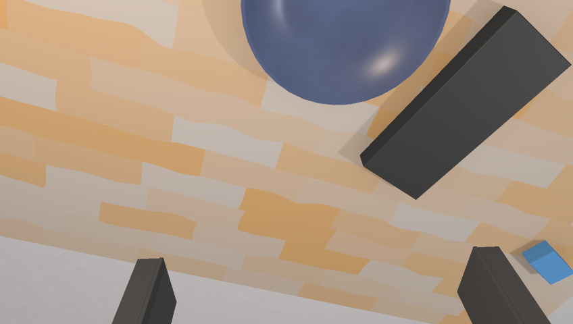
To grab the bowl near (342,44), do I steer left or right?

right

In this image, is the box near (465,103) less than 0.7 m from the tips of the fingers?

yes

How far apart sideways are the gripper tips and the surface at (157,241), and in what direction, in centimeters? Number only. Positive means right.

-16.5

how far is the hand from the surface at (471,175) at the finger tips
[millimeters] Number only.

345

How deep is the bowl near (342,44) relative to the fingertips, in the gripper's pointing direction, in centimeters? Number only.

24.4

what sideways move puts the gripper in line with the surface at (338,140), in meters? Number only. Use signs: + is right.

+0.049

